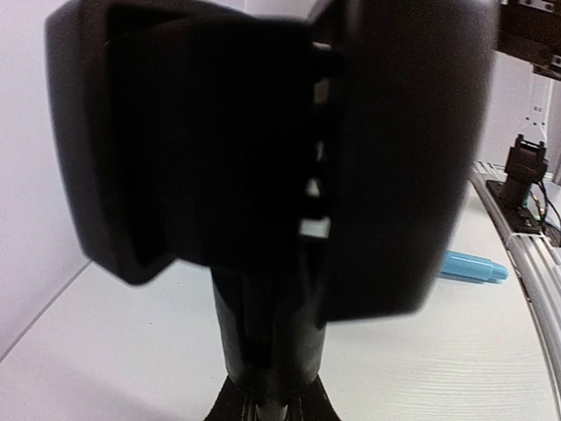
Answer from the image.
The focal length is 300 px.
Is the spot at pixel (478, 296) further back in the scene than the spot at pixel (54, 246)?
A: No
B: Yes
A
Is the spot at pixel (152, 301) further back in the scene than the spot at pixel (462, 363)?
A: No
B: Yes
B
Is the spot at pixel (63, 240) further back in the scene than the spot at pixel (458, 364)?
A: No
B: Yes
B
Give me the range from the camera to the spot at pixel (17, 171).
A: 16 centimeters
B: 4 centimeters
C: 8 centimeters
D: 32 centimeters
D
